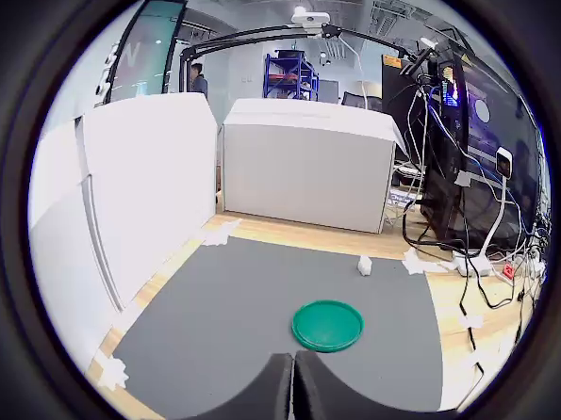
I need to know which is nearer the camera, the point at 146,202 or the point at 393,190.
The point at 146,202.
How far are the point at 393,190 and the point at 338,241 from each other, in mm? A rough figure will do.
380 millimetres.
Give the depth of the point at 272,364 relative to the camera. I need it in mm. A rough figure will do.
65 millimetres.
